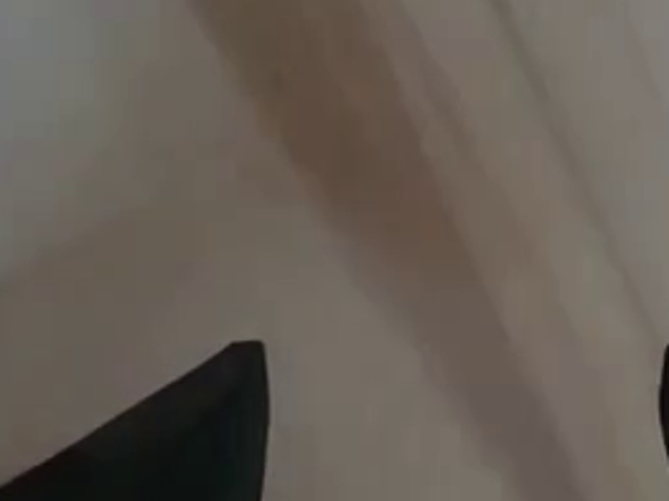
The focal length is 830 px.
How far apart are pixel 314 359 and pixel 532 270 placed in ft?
0.149

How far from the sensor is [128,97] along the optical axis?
0.465ft

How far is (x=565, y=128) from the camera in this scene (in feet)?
0.495

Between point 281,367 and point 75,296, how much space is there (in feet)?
0.129

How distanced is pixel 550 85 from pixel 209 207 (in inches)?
2.58

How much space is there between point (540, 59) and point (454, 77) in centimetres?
1.6

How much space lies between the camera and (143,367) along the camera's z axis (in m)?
0.155

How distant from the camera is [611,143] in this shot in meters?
0.153

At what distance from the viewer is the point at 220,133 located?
14.5 cm

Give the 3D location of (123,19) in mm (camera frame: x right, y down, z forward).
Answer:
(-35, -38, 138)

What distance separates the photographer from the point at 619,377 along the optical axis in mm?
166

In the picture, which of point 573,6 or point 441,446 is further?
point 441,446

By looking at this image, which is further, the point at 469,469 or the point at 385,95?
the point at 469,469

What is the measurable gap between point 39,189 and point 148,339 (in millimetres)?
33

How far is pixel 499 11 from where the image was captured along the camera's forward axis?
14.4 centimetres

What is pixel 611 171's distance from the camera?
0.154 metres

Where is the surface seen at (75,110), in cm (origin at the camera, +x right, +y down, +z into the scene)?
(-4.3, -2.4, 14.2)

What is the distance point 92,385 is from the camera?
0.508 feet

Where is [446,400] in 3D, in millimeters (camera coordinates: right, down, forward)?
(22, 30, 163)
